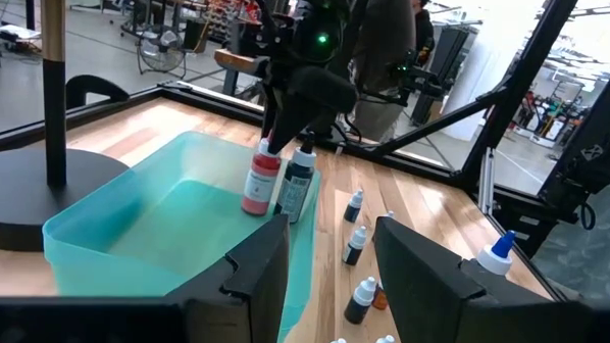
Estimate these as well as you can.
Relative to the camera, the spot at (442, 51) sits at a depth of 10.0 feet.
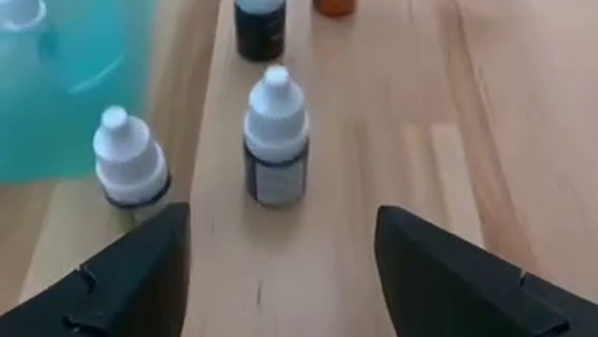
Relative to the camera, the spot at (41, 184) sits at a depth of 0.5 feet.
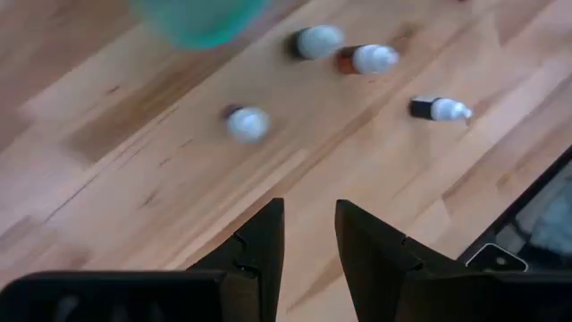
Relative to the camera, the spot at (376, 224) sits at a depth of 0.3 feet.
